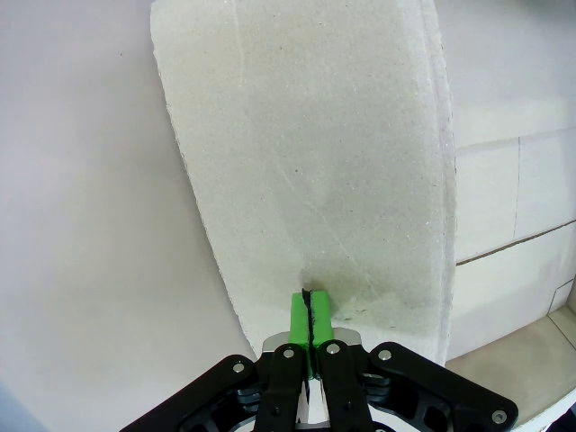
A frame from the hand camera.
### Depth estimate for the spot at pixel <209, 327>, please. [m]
0.237 metres

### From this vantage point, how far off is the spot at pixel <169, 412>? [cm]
7.8 centimetres

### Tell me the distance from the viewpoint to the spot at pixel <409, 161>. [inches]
4.6 inches

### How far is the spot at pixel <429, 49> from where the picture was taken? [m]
0.095 metres

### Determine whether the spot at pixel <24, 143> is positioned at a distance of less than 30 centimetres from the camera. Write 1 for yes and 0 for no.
1

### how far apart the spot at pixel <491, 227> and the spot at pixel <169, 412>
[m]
0.247 metres

